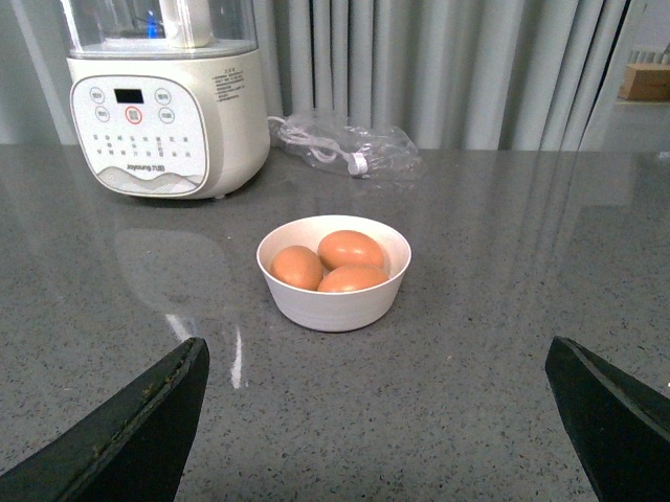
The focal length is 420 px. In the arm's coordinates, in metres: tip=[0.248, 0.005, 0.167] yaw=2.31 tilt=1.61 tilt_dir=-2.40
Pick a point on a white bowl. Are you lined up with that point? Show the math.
White bowl: at (335, 303)
Spot straight below the gripper: below the image
Gap right in the image ≈ -0.011 m
Gap up in the image ≈ 0.157 m
Image right, in the arm's axes = (cos(yaw), sin(yaw)) = (cos(2.31), sin(2.31)) = (-0.674, 0.739)
Image up, in the arm's axes = (-sin(yaw), cos(yaw)) = (-0.739, -0.674)
Move = gap right × image right + gap up × image up = -0.011 × (-0.674, 0.739) + 0.157 × (-0.739, -0.674) = (-0.109, -0.114) m
Target = tip + move = (0.248, 0.005) + (-0.109, -0.114) = (0.139, -0.109) m
Length of the move = √((-0.109)² + (-0.114)²) = 0.158 m
Lined up (within 0.02 m)? 0.158 ≥ 0.02, so no
